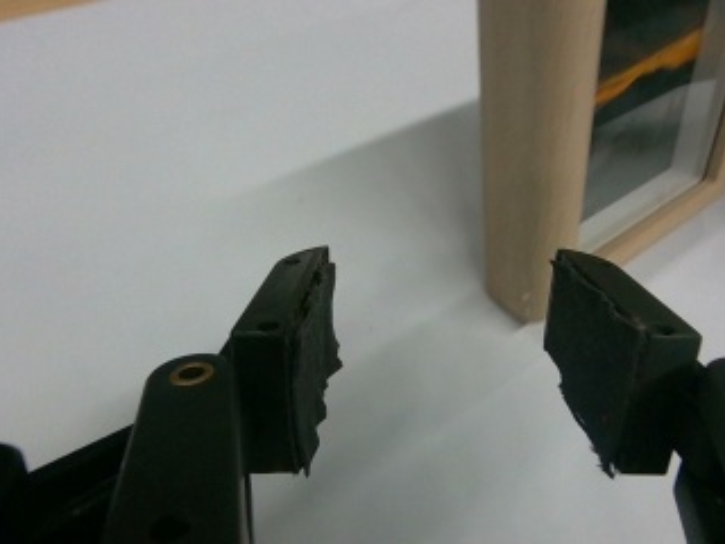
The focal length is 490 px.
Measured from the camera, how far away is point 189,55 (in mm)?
257

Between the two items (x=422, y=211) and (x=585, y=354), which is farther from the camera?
(x=422, y=211)

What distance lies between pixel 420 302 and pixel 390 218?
0.04m

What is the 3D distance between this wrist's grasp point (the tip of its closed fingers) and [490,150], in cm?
6.4

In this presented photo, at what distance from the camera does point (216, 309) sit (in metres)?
0.18

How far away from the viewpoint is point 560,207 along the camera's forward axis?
0.15 metres

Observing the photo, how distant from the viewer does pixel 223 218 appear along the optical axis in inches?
7.97

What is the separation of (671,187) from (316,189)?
0.15 meters

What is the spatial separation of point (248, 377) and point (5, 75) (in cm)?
25.1

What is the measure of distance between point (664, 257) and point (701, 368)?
0.15 metres

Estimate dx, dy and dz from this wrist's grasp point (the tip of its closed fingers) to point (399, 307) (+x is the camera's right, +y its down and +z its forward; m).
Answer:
(-0.004, 0.007, 0.072)

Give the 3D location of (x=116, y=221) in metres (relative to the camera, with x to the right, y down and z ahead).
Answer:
(-0.097, -0.020, 0.200)

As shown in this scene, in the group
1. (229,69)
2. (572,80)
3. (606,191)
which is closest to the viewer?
(572,80)

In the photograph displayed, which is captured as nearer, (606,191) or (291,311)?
(291,311)

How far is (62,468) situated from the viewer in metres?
0.07

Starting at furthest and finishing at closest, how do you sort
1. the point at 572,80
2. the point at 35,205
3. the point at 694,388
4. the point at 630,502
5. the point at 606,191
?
the point at 35,205 → the point at 606,191 → the point at 630,502 → the point at 572,80 → the point at 694,388

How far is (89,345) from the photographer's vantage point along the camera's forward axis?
6.76 inches

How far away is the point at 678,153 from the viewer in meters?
0.19

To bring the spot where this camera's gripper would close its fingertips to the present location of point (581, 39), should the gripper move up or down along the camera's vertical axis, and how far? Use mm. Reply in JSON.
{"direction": "up", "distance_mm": 65}

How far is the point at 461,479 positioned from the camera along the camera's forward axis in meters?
0.15

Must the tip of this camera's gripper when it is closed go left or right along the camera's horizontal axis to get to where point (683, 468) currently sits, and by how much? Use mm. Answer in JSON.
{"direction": "right", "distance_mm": 30}

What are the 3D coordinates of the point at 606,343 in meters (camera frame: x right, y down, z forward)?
(0.041, 0.012, 0.079)

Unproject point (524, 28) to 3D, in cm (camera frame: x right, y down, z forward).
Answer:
(4.1, -6.2, 12.1)

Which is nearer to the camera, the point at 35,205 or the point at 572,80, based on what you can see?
the point at 572,80

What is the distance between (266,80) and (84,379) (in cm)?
16.1

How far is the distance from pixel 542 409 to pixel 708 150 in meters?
0.14

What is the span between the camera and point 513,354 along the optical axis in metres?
0.17
